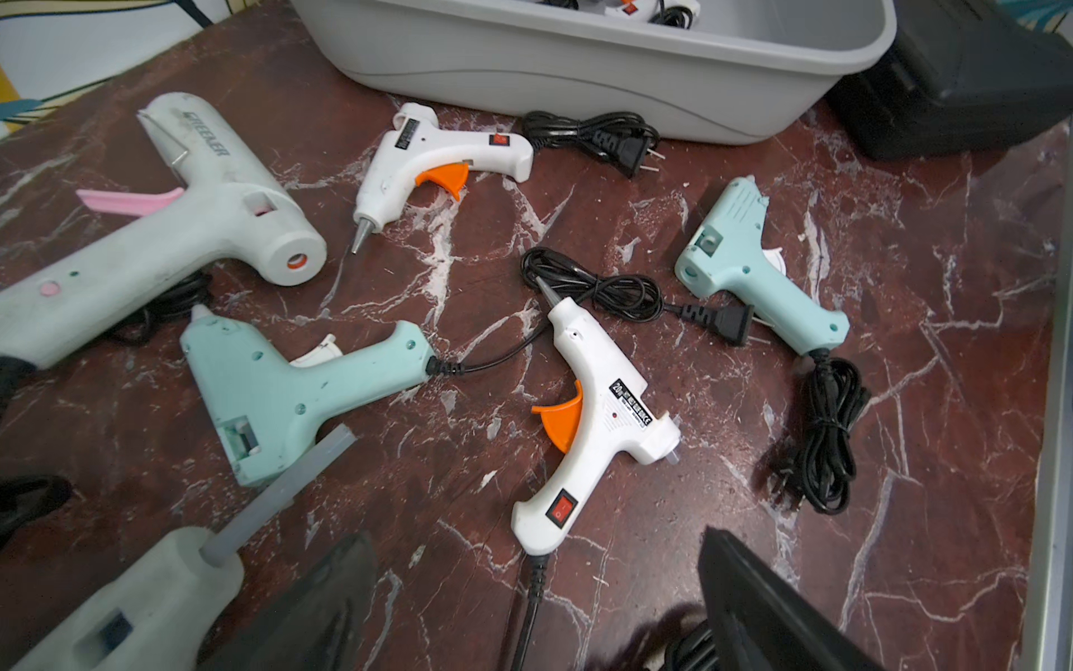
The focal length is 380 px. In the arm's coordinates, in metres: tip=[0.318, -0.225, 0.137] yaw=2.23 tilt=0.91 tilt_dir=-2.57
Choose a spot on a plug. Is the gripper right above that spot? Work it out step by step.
Plug: pixel (728, 320)
Where the gripper would land: (515, 533)
Gap right in the picture ≈ 0.142 m
Gap up in the picture ≈ 0.119 m
Picture right, in the arm's axes = (cos(yaw), sin(yaw)) = (cos(2.23), sin(2.23)) = (-0.612, 0.790)
Picture up, in the arm's axes = (-sin(yaw), cos(yaw)) = (-0.790, -0.612)
Move = gap right × picture right + gap up × picture up = 0.142 × (-0.612, 0.790) + 0.119 × (-0.790, -0.612) = (-0.181, 0.039) m
Goal = tip + move = (0.318, -0.225) + (-0.181, 0.039) = (0.137, -0.186) m
Length of the move = √((-0.181)² + 0.039²) = 0.185 m
Lined up (within 0.02 m)? 0.185 ≥ 0.02, so no
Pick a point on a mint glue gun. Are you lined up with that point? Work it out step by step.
Mint glue gun: pixel (724, 261)
Where the gripper would land: (515, 533)
Gap right in the picture ≈ 0.141 m
Gap up in the picture ≈ 0.154 m
Picture right, in the arm's axes = (cos(yaw), sin(yaw)) = (cos(2.23), sin(2.23)) = (-0.612, 0.790)
Picture up, in the arm's axes = (-sin(yaw), cos(yaw)) = (-0.790, -0.612)
Move = gap right × picture right + gap up × picture up = 0.141 × (-0.612, 0.790) + 0.154 × (-0.790, -0.612) = (-0.208, 0.017) m
Goal = tip + move = (0.318, -0.225) + (-0.208, 0.017) = (0.110, -0.208) m
Length of the move = √((-0.208)² + 0.017²) = 0.209 m
Lined up (within 0.02 m)? 0.209 ≥ 0.02, so no
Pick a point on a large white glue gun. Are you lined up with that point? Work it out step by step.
Large white glue gun: pixel (232, 217)
Where the gripper would land: (515, 533)
Gap right in the picture ≈ -0.165 m
Gap up in the picture ≈ 0.153 m
Picture right, in the arm's axes = (cos(yaw), sin(yaw)) = (cos(2.23), sin(2.23)) = (-0.612, 0.790)
Picture up, in the arm's axes = (-sin(yaw), cos(yaw)) = (-0.790, -0.612)
Move = gap right × picture right + gap up × picture up = -0.165 × (-0.612, 0.790) + 0.153 × (-0.790, -0.612) = (-0.020, -0.224) m
Goal = tip + move = (0.318, -0.225) + (-0.020, -0.224) = (0.298, -0.449) m
Length of the move = √((-0.020)² + (-0.224)²) = 0.225 m
Lined up (within 0.02 m)? 0.225 ≥ 0.02, so no
